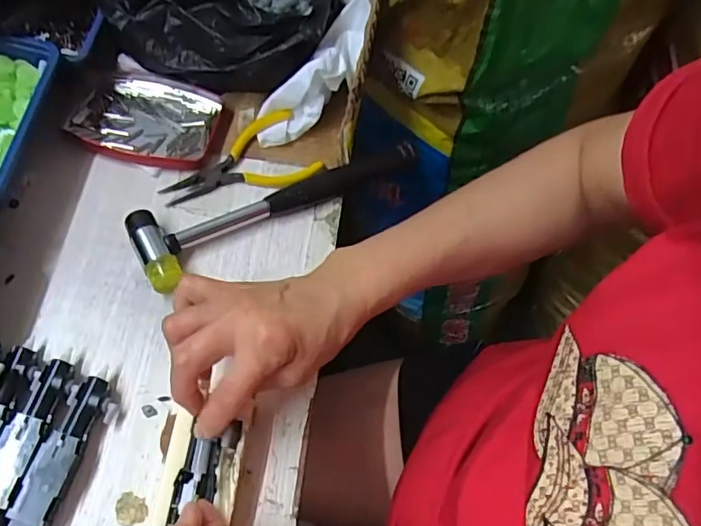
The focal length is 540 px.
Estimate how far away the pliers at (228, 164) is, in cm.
43.0
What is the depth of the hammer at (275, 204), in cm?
41.2
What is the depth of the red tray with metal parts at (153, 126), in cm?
44.4
